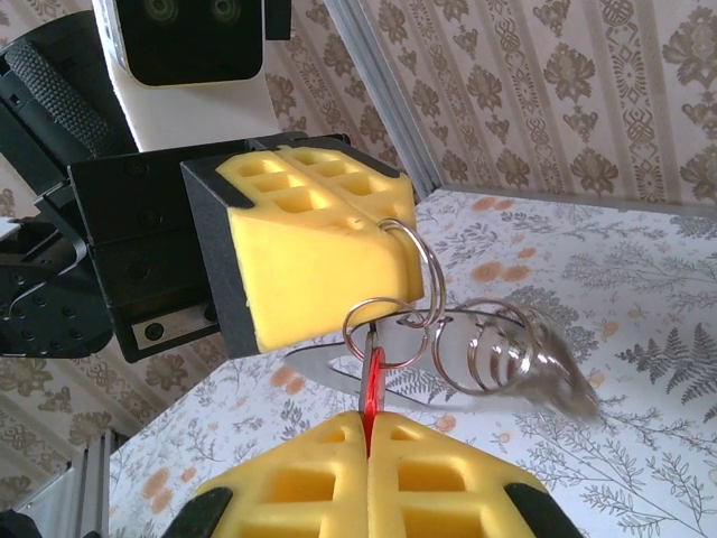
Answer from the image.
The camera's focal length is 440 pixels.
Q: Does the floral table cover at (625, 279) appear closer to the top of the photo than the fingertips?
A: Yes
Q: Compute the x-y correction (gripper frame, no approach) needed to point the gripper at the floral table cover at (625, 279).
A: Right 269 mm / down 125 mm
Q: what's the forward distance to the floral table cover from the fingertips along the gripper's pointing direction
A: 323 mm
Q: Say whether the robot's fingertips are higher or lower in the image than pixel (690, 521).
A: Higher
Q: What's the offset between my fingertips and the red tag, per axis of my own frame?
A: Right 1 mm / up 8 mm / back 1 mm
